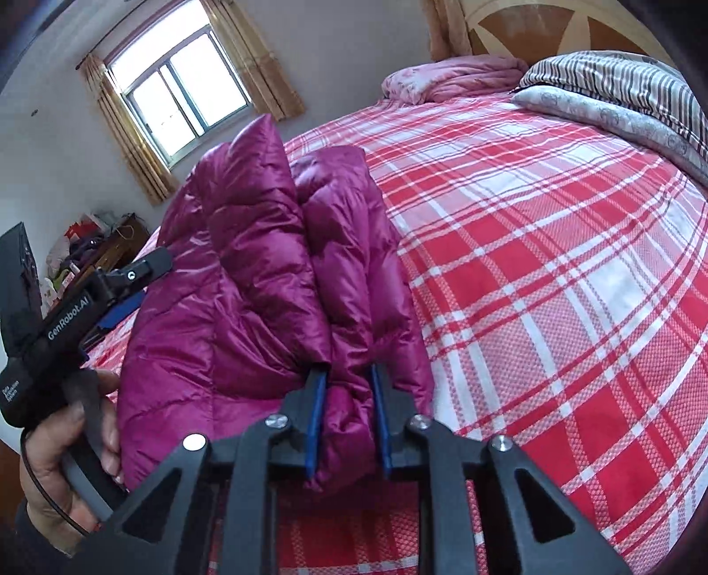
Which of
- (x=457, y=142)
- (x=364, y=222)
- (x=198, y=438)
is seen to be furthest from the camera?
(x=457, y=142)

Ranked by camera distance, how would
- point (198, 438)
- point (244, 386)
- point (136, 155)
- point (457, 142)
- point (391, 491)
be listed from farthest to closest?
point (136, 155), point (457, 142), point (244, 386), point (391, 491), point (198, 438)

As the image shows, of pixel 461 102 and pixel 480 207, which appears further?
pixel 461 102

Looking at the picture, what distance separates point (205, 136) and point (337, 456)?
7.925 feet

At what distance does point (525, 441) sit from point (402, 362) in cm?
7.5

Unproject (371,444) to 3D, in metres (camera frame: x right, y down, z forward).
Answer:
(0.010, 0.053, 0.090)

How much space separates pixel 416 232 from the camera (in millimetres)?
219

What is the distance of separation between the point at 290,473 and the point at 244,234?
13.0cm

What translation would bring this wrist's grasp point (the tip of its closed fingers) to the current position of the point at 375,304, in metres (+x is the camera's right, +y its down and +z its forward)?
(0.014, -0.034, 0.003)

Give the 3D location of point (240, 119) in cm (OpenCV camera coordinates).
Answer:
(-81.9, -142.2, 165.9)

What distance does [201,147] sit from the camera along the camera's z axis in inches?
68.33

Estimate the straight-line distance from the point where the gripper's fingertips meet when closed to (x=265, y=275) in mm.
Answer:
65

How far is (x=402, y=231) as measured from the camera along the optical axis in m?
0.229

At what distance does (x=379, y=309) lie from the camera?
0.428 feet

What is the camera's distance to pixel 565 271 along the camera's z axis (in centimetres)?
13.1

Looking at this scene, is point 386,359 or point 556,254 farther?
point 556,254

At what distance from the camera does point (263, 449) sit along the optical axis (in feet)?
0.207

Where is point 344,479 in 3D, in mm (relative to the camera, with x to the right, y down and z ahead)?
(0, 72, 91)

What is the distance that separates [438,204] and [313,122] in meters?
1.989

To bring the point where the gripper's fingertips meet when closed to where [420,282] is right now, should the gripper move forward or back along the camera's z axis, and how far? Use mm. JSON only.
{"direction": "forward", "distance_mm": 51}

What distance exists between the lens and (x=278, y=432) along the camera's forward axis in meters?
0.071

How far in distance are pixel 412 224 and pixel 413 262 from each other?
53 mm

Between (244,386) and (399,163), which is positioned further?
(399,163)

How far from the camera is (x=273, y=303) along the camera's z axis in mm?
128

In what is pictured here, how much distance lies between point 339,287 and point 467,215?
15.0 cm

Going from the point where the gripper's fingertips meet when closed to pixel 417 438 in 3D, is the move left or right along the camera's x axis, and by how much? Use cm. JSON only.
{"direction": "right", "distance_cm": 2.0}

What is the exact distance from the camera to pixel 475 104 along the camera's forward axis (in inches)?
19.43
